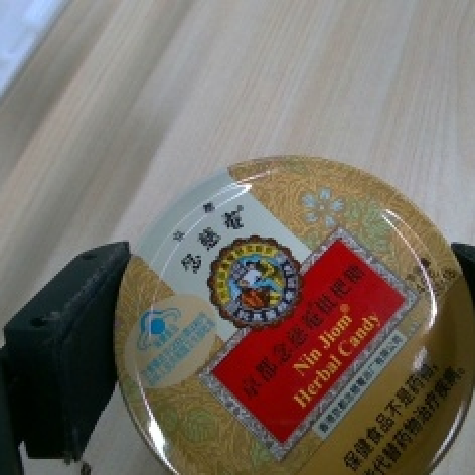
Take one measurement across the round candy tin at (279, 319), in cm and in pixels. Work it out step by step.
True size ≈ 6.6 cm
Edges: (117, 319), (473, 319)
Size in the image = 473 - 117 = 356 px
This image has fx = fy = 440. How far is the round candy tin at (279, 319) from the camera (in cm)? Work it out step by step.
Distance = focal length * true size / size in the image = 440 * 6.6 / 356 = 8.2 cm
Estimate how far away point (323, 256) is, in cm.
8.2
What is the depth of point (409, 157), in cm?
16.5
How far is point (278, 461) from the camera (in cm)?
7.3
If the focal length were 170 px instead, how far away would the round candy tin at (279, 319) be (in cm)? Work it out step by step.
Distance = focal length * true size / size in the image = 170 * 6.6 / 356 = 3.2 cm
